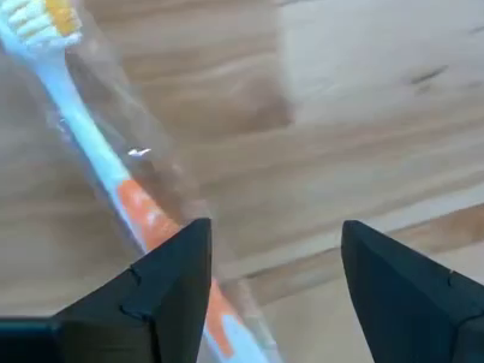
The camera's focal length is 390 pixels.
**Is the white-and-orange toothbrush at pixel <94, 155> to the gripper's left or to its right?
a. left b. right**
a.

